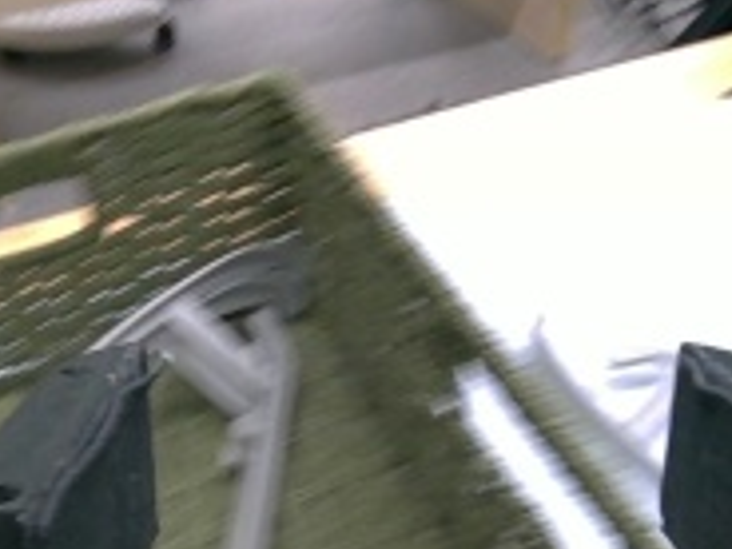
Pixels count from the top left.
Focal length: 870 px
How far away from the viewer does point (726, 200) sit?
48.0 centimeters

How far away from the viewer does point (722, 371) sit?
9.4 centimeters

How far away from the viewer does point (328, 220) sit?
33.6 centimeters

How far away from the viewer does point (101, 17) sit?
176.9 centimeters

How far away from the viewer does point (352, 455) sit?
34.0 centimeters

